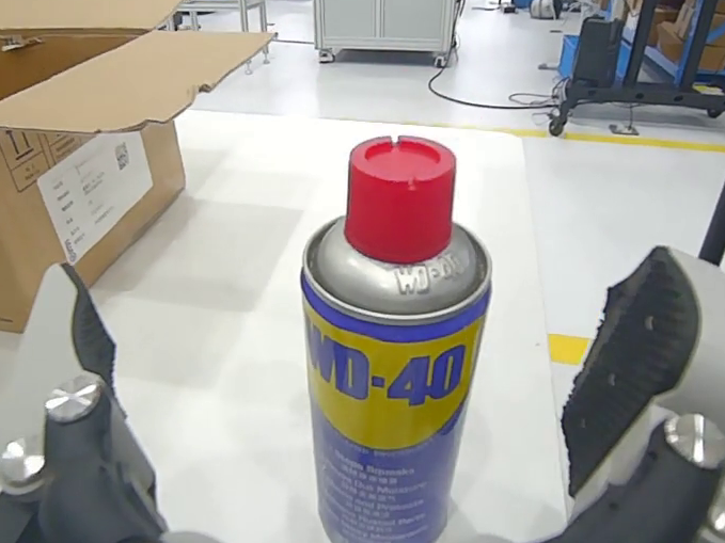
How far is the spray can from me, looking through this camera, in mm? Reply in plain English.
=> The depth at the spray can is 155 mm.
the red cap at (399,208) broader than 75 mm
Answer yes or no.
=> no
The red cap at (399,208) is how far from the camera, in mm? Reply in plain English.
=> The depth of the red cap at (399,208) is 148 mm.
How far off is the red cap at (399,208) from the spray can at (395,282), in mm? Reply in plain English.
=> The red cap at (399,208) lies at a distance from the spray can at (395,282) of about 23 mm.
